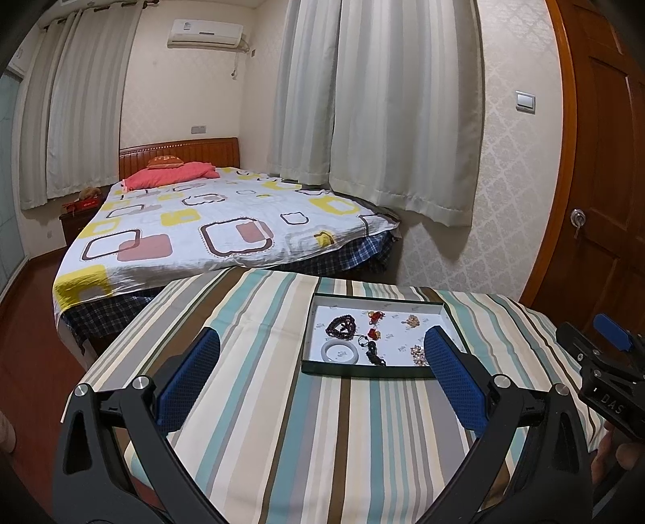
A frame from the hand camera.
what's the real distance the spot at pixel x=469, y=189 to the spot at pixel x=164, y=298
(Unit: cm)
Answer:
114.2 cm
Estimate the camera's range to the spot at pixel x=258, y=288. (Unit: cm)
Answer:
63.0 cm
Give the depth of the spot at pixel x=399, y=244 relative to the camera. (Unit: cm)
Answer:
128.6 cm
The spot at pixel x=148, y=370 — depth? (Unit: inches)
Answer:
13.4 in
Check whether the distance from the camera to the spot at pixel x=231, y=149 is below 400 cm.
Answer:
Yes
